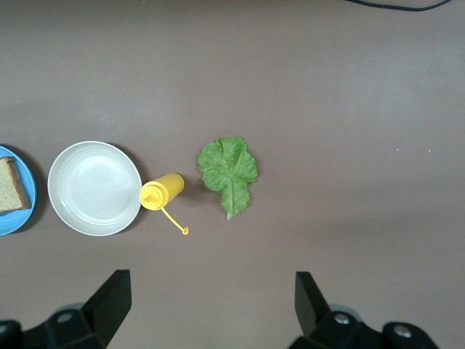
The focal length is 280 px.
[request] Is the yellow squeeze bottle at pixel column 161, row 193 farther from the right or left edge of the photo?
[reply] right
[request] To come at the yellow squeeze bottle at pixel column 161, row 193 from its side facing the gripper, should you approach it from its right or left, in the camera's view?
[reply] right
